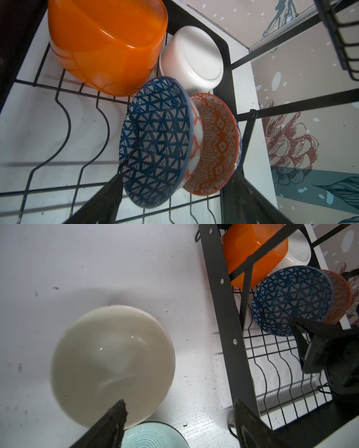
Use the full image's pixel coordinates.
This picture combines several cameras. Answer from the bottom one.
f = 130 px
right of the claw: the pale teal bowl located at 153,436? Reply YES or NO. NO
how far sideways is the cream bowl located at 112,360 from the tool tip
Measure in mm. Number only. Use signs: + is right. -91
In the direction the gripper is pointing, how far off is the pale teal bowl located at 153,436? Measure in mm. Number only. 36
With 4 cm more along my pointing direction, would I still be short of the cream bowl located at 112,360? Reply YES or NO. YES
